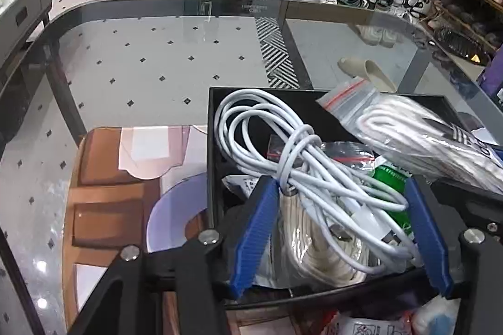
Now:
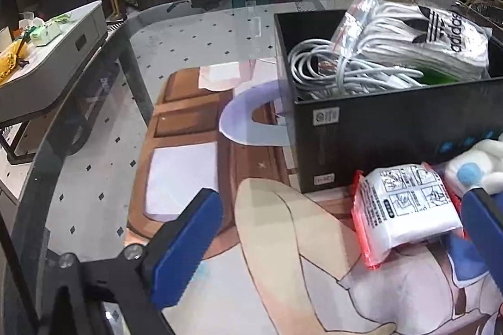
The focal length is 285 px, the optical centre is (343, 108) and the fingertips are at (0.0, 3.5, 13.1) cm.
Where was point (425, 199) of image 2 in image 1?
out of view
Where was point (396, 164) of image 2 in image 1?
[373, 318]
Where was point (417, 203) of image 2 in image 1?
out of view
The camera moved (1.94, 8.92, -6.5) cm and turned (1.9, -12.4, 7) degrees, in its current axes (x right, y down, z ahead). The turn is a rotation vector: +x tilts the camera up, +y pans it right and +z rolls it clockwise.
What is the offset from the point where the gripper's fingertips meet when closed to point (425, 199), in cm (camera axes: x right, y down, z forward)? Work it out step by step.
In image 1: out of view, so can't triangulate
Depth by eye ≈ 15.1 cm
Right of the camera ≈ 4.7 cm
Down from the camera ≈ 5.2 cm
From the fingertips = (right, down, depth) - fingertips = (4.7, 5.2, 15.1) - (0.0, 3.5, 13.1) = (4.7, 1.7, 2.0) cm
If I closed now, would that point be between the fingertips? no
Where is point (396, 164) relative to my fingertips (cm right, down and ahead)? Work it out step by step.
In image 1: (373, 318)
Lens distortion: too large to triangulate
Depth by eye ≈ 18.7 cm
Right of the camera ≈ 3.6 cm
Down from the camera ≈ 3.8 cm
From the fingertips = (right, down, depth) - fingertips = (3.6, 3.8, 18.7) - (0.0, 3.5, 13.1) = (3.6, 0.3, 5.6) cm
If I closed now, would that point be between the fingertips? no
